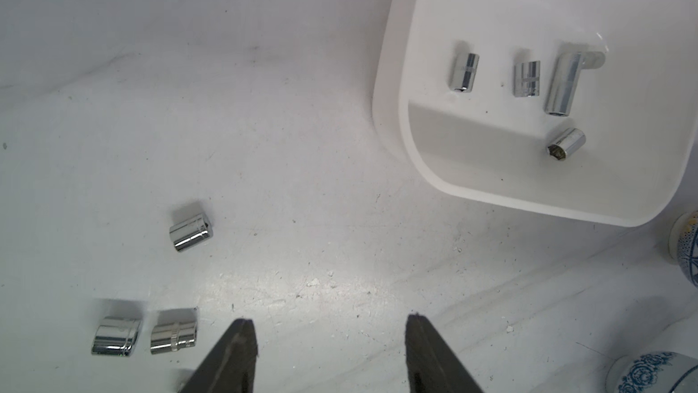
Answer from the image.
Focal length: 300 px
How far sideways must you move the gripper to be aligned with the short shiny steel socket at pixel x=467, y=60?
right: 11.4 centimeters
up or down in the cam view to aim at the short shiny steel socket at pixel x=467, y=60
up
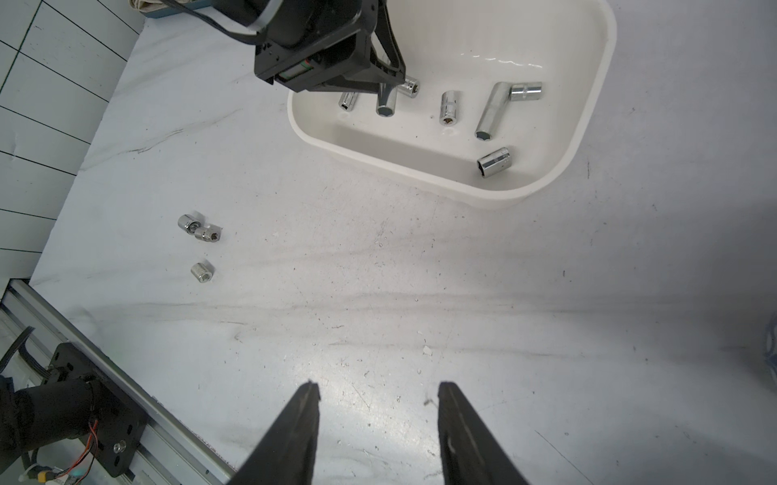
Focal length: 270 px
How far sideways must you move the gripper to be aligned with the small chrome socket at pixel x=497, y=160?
right: 10.3 centimeters
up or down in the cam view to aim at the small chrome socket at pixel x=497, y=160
up
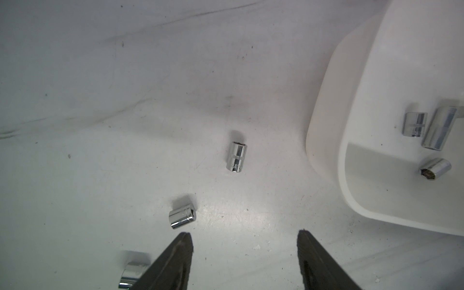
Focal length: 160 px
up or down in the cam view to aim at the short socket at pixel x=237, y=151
up
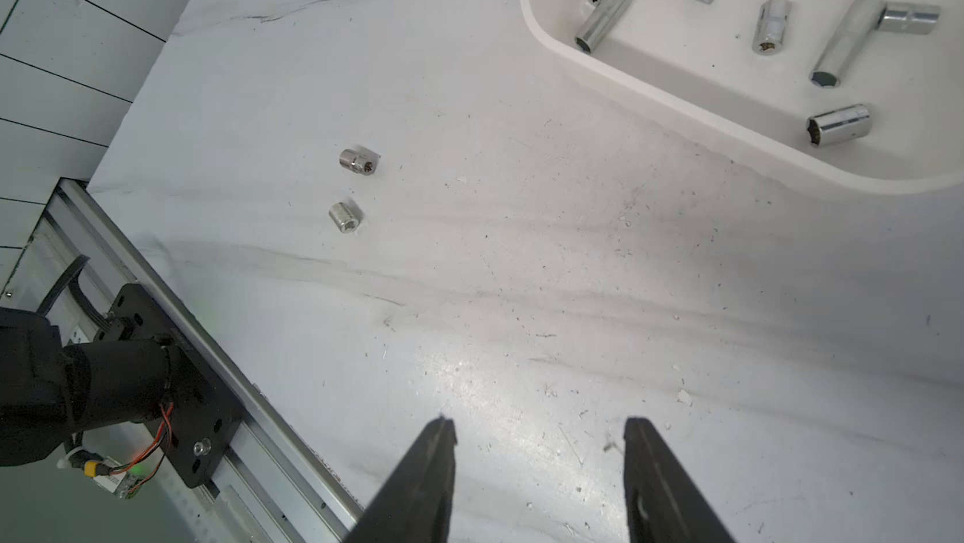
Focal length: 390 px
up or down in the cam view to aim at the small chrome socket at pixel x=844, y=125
up
